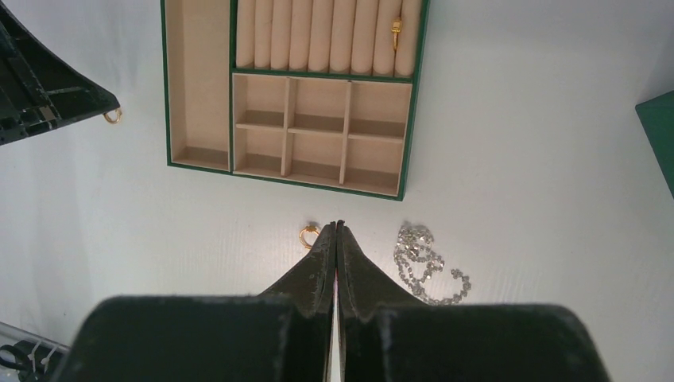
1. i need the depth for the tray located at (319, 181)
28.2 cm
2. Please report the distance between the lens and the spot at pixel (534, 284).
27.1 cm
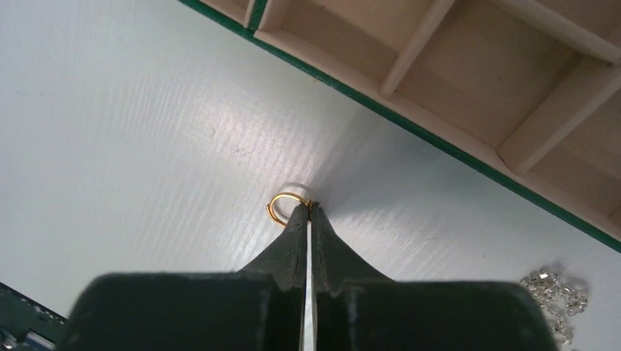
3. i need the depth for the tan compartmented tray located at (455, 131)
10.9 cm
4. Please report the distance between the lens and the spot at pixel (167, 30).
12.9 cm
